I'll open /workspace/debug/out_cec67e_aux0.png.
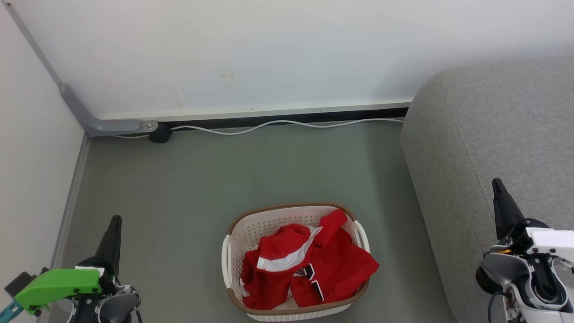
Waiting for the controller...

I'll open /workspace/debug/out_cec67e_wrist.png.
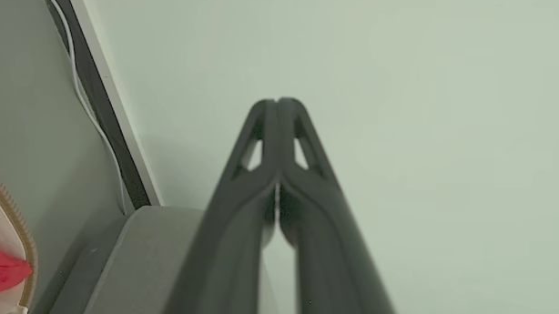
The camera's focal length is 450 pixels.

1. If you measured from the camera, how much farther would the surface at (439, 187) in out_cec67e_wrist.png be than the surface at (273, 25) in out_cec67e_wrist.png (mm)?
187mm.
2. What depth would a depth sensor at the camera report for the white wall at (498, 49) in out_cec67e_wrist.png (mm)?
617mm.
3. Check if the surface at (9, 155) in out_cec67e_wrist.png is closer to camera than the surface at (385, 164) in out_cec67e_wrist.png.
Yep.
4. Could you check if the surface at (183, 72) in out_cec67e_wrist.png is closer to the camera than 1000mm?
Yep.
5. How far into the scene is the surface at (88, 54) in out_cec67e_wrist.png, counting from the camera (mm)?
689mm.
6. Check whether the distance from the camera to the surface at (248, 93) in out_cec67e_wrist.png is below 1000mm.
Yep.
